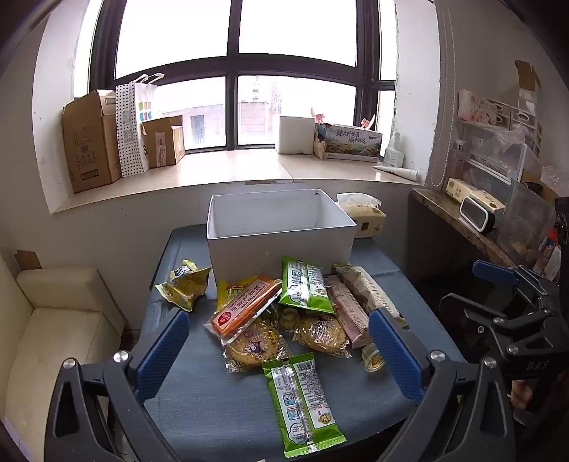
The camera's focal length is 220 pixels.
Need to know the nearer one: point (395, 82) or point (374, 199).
point (374, 199)
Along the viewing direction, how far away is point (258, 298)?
0.345 m
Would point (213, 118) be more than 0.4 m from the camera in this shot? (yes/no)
yes
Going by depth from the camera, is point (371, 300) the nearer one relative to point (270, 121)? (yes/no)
yes
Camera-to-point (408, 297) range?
0.412 m
